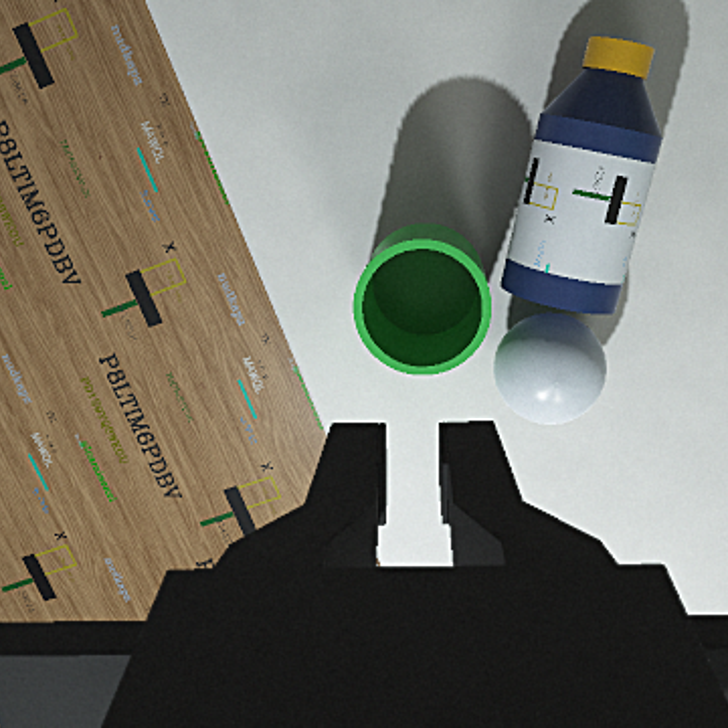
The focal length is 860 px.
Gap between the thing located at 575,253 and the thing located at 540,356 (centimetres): 0.8 cm
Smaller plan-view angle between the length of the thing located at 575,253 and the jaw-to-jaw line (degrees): 78°
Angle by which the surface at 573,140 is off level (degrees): 31°
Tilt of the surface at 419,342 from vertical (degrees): 1°
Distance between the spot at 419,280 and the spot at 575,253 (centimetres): 9.4 cm
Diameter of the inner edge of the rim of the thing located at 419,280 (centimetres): 5.5 cm
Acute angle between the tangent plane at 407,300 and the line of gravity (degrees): 90°
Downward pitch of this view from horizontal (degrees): 73°
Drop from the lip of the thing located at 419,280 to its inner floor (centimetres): 6.2 cm
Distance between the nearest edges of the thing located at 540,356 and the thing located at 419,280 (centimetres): 1.5 cm
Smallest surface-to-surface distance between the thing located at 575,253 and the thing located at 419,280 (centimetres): 0.6 cm
